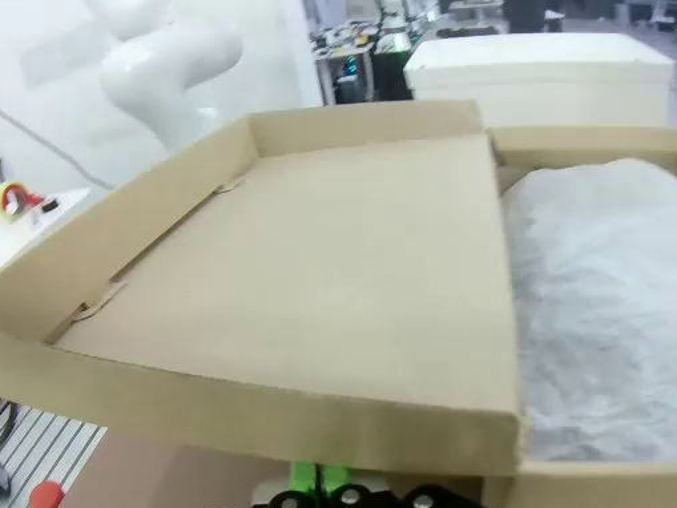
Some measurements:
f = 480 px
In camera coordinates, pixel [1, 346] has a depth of 120mm.
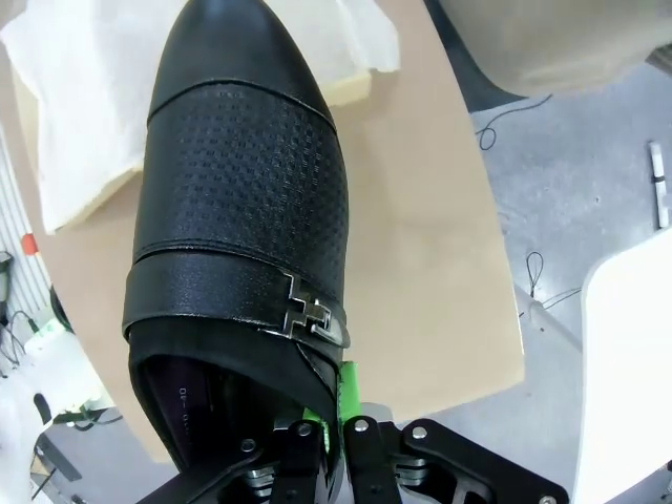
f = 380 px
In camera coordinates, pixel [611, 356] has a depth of 391mm.
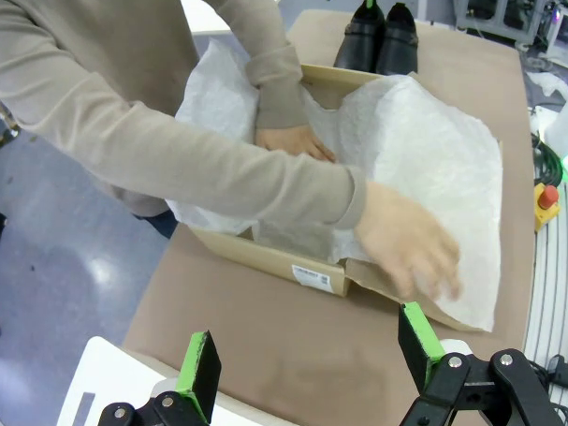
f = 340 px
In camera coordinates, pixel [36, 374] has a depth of 1310mm.
